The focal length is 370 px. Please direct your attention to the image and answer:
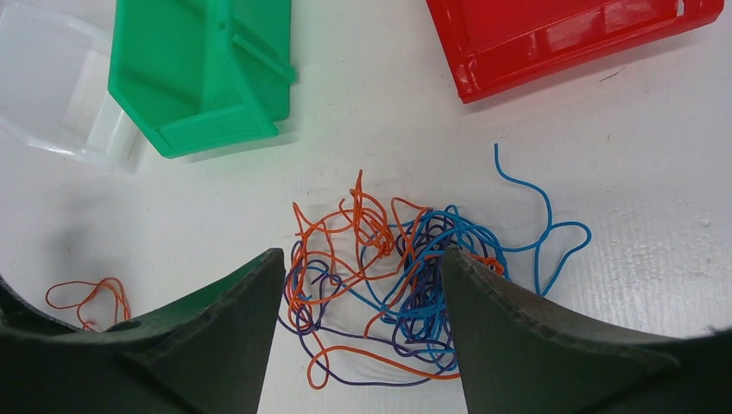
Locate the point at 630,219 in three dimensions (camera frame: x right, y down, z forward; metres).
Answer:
(0.140, 0.005, 0.196)

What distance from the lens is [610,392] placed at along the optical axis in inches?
2.06

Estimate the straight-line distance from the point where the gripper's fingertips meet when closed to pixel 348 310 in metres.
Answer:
0.12

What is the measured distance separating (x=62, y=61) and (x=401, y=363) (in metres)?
0.50

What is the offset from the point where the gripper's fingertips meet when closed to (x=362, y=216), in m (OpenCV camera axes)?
(-0.002, -0.013, 0.113)

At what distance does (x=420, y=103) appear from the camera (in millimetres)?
257

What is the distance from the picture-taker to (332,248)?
270mm

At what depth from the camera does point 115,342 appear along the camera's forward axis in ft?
0.17

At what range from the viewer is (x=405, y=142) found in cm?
25.8

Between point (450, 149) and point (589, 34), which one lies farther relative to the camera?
point (450, 149)

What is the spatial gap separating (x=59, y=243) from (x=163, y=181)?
7.09 inches

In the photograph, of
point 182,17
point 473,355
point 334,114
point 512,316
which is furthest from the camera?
point 182,17

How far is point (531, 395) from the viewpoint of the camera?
0.07 metres

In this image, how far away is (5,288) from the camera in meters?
0.28

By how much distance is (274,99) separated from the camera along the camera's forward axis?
0.28 metres

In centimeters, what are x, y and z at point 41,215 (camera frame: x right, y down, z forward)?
(-39.7, 0.6, 44.9)

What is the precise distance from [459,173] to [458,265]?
124 millimetres

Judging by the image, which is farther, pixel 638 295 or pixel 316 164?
pixel 316 164

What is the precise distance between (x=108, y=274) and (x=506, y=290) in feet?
1.35

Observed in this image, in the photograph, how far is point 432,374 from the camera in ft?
0.75

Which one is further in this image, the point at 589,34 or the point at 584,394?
the point at 589,34

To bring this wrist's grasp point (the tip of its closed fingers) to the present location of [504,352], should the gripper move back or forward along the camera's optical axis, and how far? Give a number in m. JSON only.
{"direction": "back", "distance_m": 0.066}

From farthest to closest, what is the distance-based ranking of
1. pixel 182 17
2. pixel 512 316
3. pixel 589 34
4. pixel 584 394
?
pixel 182 17, pixel 589 34, pixel 512 316, pixel 584 394

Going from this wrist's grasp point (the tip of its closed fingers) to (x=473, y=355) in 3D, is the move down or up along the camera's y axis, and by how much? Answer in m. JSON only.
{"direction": "down", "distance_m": 0.024}

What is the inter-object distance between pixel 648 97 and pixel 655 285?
100 millimetres

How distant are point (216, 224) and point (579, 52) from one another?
29.0 cm

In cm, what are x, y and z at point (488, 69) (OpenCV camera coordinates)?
(6.6, -7.6, 20.1)
